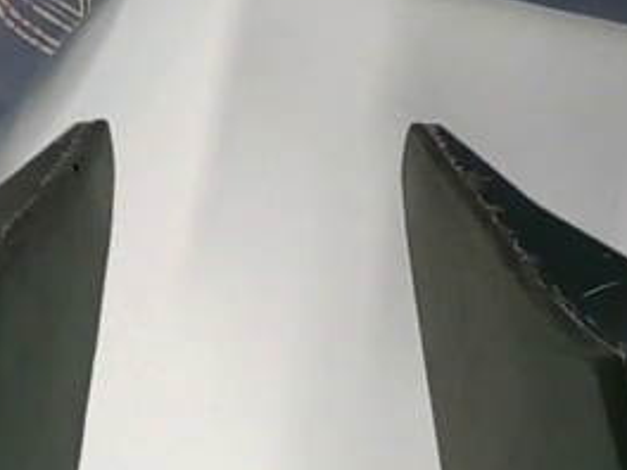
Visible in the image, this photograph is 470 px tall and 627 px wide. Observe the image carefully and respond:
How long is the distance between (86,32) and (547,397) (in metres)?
0.229

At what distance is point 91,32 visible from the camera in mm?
279

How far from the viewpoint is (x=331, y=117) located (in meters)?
0.248

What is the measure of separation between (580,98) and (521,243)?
0.453ft

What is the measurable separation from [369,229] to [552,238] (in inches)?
5.64

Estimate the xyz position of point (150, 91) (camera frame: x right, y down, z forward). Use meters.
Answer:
(-0.048, -0.043, 0.270)

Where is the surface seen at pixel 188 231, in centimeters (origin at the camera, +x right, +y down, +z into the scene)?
(-3.6, -0.1, 26.2)

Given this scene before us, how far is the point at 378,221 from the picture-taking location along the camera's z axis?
24.2 centimetres

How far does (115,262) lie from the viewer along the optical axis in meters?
0.271

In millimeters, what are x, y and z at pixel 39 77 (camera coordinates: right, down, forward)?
(-86, -50, 284)

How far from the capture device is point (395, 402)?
0.238 metres

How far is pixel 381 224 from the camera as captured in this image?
242 mm

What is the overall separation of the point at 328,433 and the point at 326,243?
0.160 feet

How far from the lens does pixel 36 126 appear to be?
283mm

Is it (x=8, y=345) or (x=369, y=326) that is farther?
(x=369, y=326)

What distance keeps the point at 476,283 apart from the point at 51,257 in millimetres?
49

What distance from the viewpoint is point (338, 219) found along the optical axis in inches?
9.69

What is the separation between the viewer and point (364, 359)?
24.1cm

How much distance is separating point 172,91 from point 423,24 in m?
0.076

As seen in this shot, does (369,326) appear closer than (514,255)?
No
